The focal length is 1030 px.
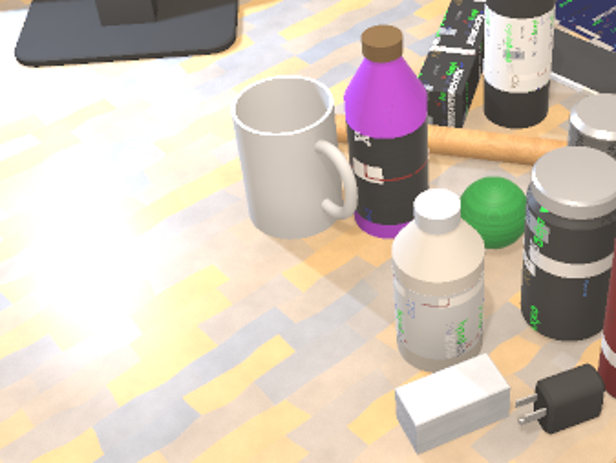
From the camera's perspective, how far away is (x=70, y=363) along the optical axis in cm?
76.6

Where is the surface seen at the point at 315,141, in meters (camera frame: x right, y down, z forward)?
(0.006, -0.067, 0.780)

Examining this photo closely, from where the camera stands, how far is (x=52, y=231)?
0.872 meters

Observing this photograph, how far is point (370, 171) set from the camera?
0.783 meters

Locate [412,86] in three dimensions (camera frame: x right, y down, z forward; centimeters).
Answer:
(7.6, -10.5, 74.8)

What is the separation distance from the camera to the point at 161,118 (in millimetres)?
975

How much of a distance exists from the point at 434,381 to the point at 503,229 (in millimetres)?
151

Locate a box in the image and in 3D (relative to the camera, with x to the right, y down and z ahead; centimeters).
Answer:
[456, 59], at (13.5, -15.7, 93.3)

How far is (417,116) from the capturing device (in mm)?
755

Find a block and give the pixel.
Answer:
[452,403]

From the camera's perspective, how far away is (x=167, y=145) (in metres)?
0.943

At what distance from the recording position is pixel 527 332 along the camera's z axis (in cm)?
74.1

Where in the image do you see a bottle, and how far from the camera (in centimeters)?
[520,8], 83.0 centimeters

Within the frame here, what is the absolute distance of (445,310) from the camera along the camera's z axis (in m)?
0.678
